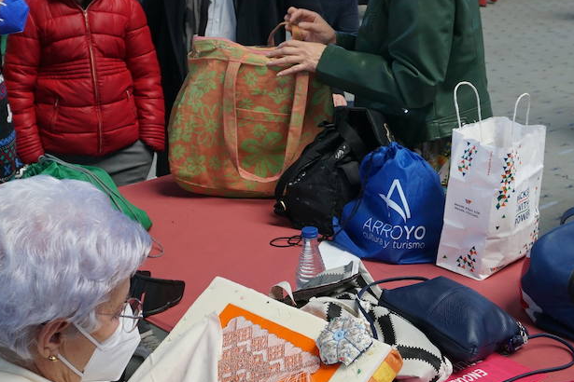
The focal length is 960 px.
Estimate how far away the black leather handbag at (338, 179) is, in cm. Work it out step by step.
Endpoints: (371, 110), (292, 226)
Physical size ≈ 35.6 cm
Apparent size = √((371 - 292)² + (226 - 110)²) = 140 px
Distance from the camera = focal length × physical size / apparent size = 960 × 35.6 / 140 = 244.1 cm
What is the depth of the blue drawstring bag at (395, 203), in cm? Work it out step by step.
Endpoints: (390, 143), (390, 263)
Physical size ≈ 28.2 cm
Apparent size = 263 - 143 = 120 px
Distance from the camera = focal length × physical size / apparent size = 960 × 28.2 / 120 = 225.6 cm
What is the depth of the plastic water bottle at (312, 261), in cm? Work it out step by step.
Endpoints: (309, 226), (301, 289)
Physical size ≈ 14.3 cm
Apparent size = √((309 - 301)² + (289 - 226)²) = 64 px
Distance from the camera = focal length × physical size / apparent size = 960 × 14.3 / 64 = 214.5 cm
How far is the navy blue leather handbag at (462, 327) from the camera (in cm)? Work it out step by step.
Endpoints: (382, 292), (525, 341)
Physical size ≈ 29.2 cm
Apparent size = √((525 - 382)² + (341 - 292)²) = 151 px
Distance from the camera = focal length × physical size / apparent size = 960 × 29.2 / 151 = 185.6 cm
